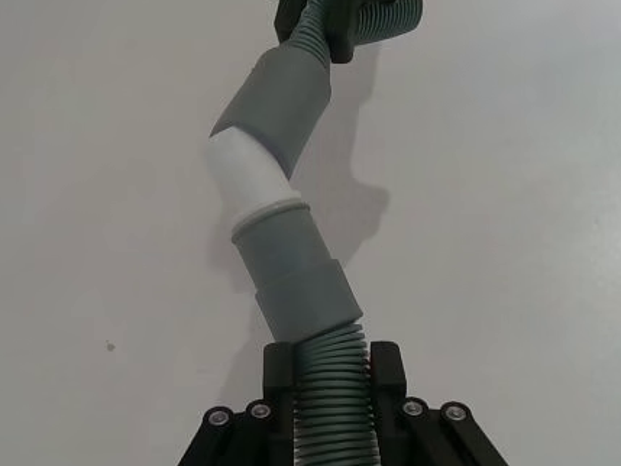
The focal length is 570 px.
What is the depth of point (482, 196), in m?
0.32
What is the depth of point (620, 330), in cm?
27.6
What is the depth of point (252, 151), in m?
0.17
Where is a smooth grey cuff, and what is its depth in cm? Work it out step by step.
Position in the image: (281, 99)
Edges: (244, 84), (315, 124)
Size in the image = sqrt((315 - 244)**2 + (124 - 84)**2) = 81 px
Actual size ~ 2.6 cm
Depth = focal length * actual size / size in the image = 570 * 2.6 / 81 = 18.3 cm
